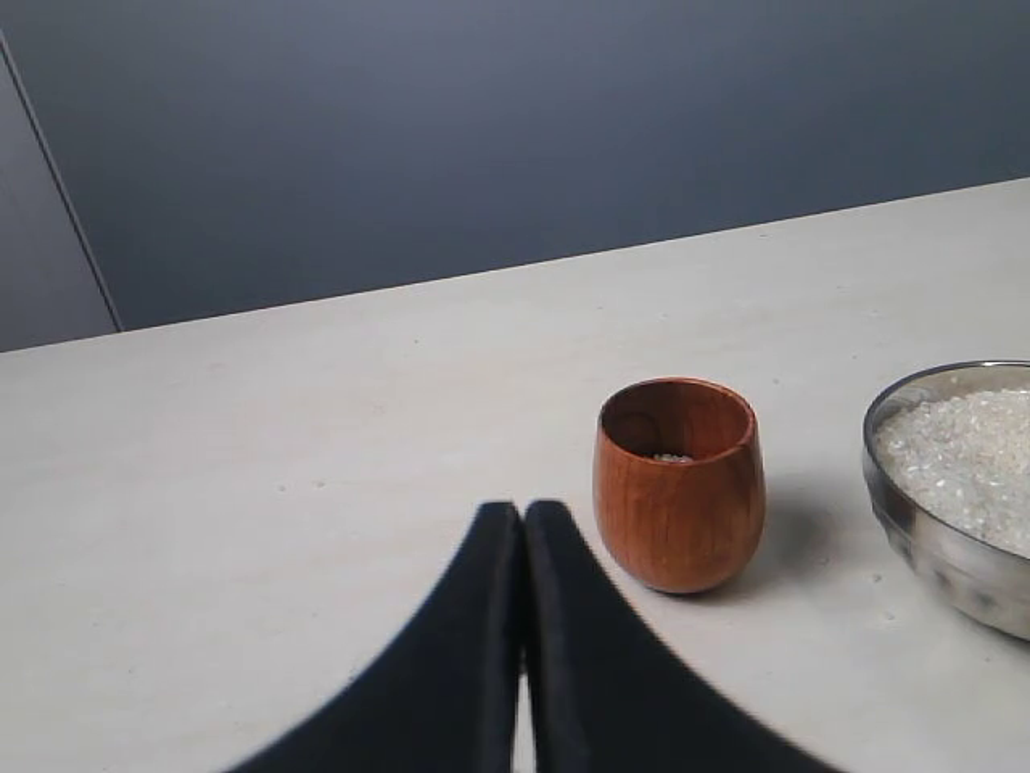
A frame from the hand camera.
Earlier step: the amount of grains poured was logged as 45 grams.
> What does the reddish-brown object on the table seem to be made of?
Wood
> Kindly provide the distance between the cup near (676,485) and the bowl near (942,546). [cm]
9.7 centimeters
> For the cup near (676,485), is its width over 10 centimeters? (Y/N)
N
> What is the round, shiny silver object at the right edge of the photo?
A metal bowl
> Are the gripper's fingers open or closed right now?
Closed
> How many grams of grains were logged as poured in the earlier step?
The earlier step logged 45 grams of grains poured.
